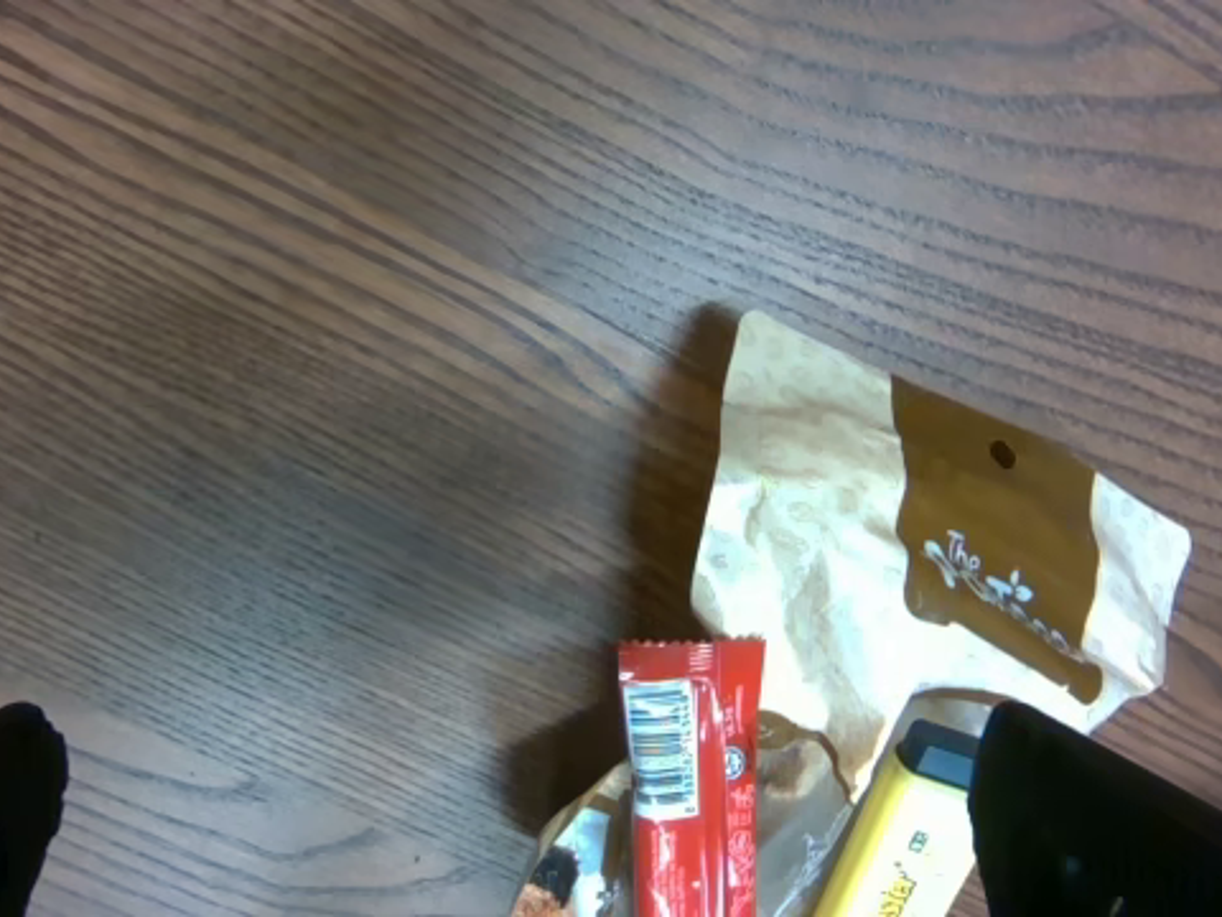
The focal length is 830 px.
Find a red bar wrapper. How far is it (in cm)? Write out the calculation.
Position in the image: (691, 683)
Endpoints: (635, 778), (754, 778)
Apparent size = 754 − 635 = 119 px
Actual size ≈ 2.8 cm
Depth = focal length × actual size / apparent size = 830 × 2.8 / 119 = 19.5 cm
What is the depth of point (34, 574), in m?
0.224
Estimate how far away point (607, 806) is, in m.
0.205
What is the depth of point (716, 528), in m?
0.193
